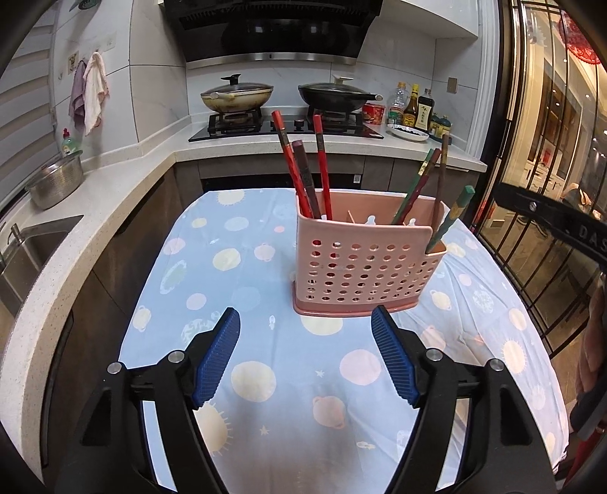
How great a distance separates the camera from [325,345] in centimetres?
26.3

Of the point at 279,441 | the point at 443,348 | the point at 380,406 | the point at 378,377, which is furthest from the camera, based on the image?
the point at 443,348

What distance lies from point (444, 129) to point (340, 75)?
628 millimetres

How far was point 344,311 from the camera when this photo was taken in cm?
29.3

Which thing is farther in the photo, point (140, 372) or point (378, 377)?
point (378, 377)

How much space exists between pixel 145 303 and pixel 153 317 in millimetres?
33

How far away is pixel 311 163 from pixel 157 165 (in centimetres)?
50.7

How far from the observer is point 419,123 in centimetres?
97.1

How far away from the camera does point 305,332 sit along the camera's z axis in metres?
0.28

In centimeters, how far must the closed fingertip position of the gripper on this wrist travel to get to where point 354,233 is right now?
10.5

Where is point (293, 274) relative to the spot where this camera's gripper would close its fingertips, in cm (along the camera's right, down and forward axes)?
(-1.6, 0.6, 21.8)

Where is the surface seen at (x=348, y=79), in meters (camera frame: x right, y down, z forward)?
(0.174, -0.655, 0.736)

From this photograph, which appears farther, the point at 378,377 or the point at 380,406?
the point at 378,377

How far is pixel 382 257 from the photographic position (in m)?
0.23

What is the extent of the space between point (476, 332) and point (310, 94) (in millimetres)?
973

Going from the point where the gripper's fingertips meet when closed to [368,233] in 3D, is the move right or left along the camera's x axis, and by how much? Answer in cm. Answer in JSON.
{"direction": "right", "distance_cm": 6.0}

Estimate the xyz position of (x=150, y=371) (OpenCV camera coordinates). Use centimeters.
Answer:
(-5.6, 4.5, 6.2)

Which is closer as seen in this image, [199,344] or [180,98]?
[199,344]

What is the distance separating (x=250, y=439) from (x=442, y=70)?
1.67 meters

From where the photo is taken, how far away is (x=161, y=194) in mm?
613

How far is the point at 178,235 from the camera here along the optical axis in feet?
1.33

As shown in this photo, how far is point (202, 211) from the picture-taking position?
0.47 m

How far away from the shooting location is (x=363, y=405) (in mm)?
205

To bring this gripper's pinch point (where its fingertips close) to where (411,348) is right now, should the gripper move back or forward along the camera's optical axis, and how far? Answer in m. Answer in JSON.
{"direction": "back", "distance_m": 0.055}

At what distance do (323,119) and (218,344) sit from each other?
1.05m

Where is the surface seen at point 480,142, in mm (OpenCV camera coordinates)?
(851, -502, 807)

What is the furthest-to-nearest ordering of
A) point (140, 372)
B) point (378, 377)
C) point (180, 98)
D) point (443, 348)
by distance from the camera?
point (180, 98)
point (443, 348)
point (378, 377)
point (140, 372)
